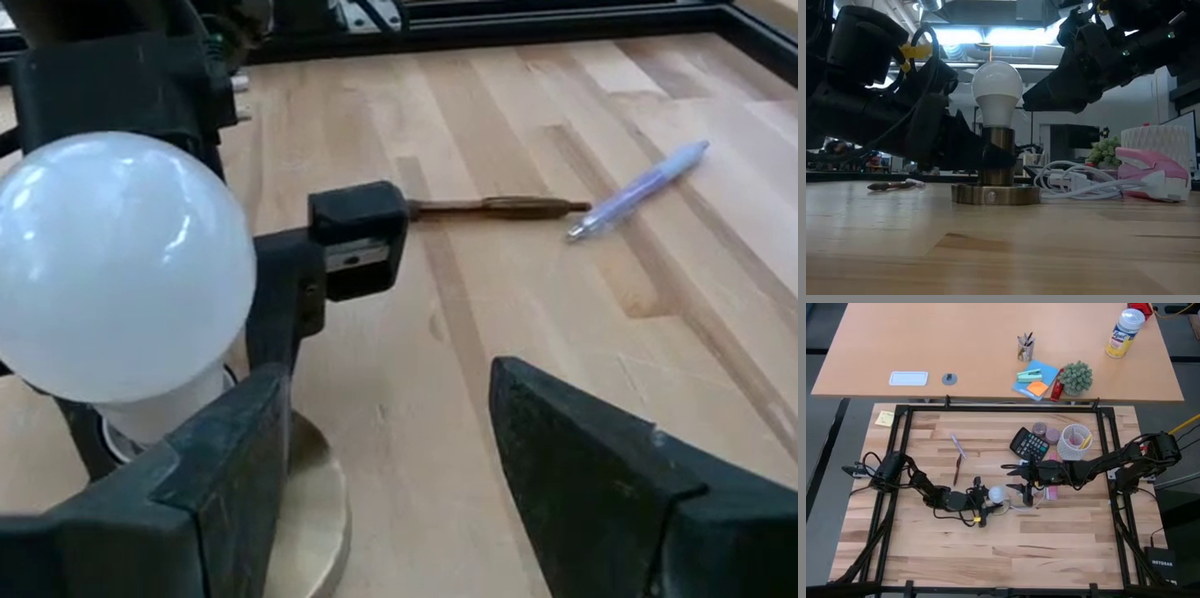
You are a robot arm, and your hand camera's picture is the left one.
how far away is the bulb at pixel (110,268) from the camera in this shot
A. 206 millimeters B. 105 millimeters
B.
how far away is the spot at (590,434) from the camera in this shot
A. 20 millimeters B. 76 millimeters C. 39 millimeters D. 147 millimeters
B.
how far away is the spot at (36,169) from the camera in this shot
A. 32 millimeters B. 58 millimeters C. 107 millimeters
C.
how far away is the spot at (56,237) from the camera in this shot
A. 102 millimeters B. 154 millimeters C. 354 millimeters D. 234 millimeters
A.
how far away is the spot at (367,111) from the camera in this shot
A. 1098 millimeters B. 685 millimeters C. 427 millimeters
C.
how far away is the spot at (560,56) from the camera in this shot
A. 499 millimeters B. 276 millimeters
A.
